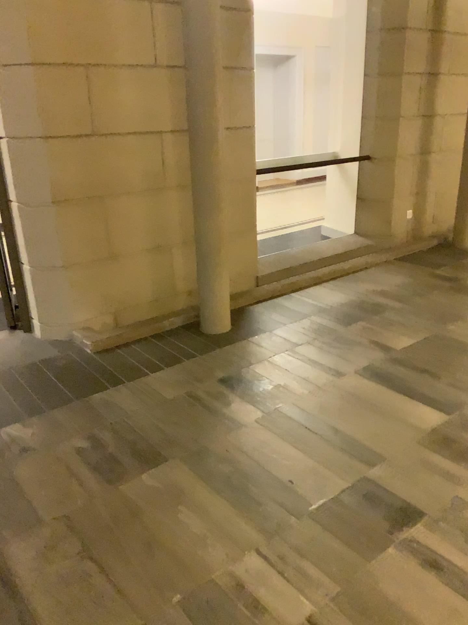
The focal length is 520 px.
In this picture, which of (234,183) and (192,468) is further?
(234,183)

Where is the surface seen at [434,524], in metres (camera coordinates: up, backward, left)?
(-0.80, -1.89, -0.73)

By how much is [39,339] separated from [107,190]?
1.12m

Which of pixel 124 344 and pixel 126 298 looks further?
pixel 126 298

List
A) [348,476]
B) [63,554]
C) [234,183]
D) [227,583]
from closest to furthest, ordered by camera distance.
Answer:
[227,583], [63,554], [348,476], [234,183]

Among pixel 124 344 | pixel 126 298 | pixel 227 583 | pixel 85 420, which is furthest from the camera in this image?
pixel 126 298

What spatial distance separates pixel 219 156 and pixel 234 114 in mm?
457

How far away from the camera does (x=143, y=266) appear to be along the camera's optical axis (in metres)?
3.77

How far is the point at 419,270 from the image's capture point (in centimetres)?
477

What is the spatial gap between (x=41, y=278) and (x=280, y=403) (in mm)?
1818

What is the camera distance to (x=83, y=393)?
285cm

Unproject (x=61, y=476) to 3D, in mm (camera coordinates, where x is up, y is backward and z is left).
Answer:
(-722, -2191, 730)

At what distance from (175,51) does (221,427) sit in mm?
2529

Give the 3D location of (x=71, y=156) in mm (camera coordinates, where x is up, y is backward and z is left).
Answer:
(929, -3217, 1011)

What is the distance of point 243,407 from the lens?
8.79 ft

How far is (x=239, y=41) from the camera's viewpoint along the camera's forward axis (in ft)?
12.4

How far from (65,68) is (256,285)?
212cm

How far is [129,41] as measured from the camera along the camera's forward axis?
10.6 feet

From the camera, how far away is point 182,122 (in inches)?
144

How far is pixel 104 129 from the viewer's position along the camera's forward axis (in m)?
3.31

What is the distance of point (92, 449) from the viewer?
93.2 inches

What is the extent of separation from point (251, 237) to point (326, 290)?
79 centimetres

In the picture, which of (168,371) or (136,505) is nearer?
(136,505)
